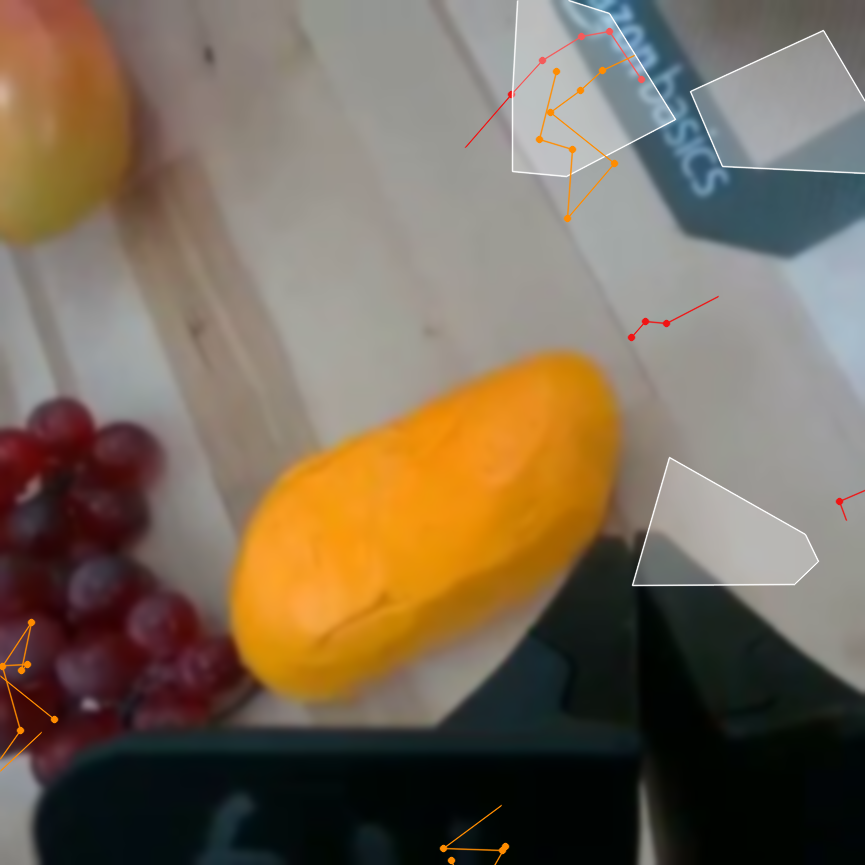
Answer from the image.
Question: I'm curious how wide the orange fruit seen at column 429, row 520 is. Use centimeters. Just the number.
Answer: 5.1

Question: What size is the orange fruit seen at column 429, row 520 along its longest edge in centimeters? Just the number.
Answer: 10.6

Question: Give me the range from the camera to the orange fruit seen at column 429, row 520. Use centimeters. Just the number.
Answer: 17.4

